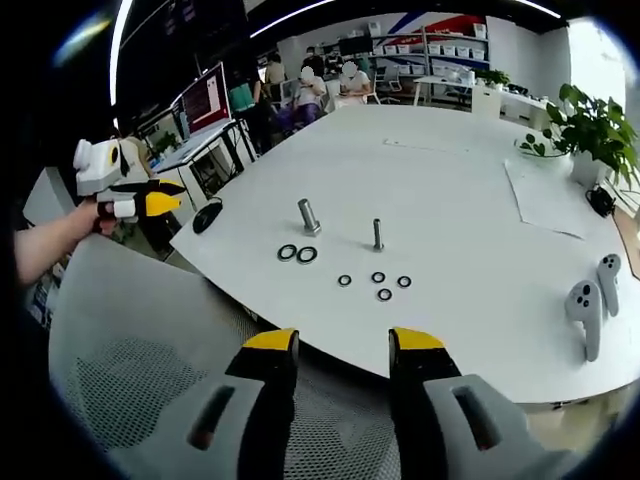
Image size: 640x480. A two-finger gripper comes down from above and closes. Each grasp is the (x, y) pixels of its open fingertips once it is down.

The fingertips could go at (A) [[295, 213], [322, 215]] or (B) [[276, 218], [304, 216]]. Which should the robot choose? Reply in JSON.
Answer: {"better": "A", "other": "finger_hits_object"}

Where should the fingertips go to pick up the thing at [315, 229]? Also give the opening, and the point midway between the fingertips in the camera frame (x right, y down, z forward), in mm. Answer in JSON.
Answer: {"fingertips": [[297, 221], [319, 212]], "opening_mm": 39, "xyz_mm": [-47, -35, 356]}

